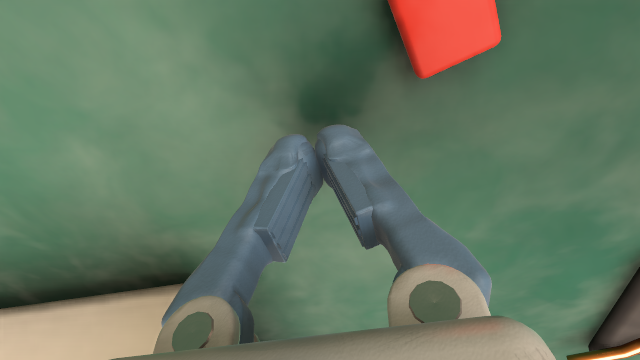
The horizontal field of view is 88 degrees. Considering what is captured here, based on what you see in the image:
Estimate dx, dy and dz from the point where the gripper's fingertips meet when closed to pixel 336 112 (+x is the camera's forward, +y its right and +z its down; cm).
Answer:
(0.8, 0.7, -1.7)

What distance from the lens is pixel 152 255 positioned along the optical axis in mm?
194

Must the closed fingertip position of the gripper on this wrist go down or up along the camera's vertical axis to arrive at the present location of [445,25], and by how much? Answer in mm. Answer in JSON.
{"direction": "up", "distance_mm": 37}

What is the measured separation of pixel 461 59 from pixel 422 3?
0.023 meters

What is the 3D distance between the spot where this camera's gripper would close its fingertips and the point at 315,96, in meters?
0.022

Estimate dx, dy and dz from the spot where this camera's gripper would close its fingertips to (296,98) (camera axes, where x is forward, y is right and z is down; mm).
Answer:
(5, -9, -21)

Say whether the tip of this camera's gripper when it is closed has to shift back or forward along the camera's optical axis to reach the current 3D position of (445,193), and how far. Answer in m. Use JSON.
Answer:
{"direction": "forward", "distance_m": 0.037}

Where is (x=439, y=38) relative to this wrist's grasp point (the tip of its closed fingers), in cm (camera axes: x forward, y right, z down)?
(-1.8, 3.8, -3.4)

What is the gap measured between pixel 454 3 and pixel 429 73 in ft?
0.071

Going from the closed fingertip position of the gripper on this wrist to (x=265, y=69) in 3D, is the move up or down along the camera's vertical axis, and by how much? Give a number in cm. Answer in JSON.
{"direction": "up", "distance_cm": 3.0}

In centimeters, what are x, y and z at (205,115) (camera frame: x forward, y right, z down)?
(13.2, -4.5, -2.6)

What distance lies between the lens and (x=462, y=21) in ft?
0.331

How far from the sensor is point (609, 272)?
0.203 meters

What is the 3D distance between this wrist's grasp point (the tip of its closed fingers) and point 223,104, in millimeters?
42

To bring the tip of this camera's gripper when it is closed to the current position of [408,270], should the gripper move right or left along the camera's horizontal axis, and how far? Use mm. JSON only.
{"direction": "right", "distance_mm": 18}

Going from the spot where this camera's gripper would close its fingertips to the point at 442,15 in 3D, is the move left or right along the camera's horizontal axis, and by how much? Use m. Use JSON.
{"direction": "right", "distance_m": 0.037}

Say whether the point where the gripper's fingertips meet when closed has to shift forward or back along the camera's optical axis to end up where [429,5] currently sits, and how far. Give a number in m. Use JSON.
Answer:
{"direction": "back", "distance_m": 0.024}

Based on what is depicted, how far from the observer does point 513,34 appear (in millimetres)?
111

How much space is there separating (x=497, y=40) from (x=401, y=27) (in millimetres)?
31

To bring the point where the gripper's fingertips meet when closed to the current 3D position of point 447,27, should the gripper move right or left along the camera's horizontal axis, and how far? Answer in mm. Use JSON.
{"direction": "right", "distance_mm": 39}
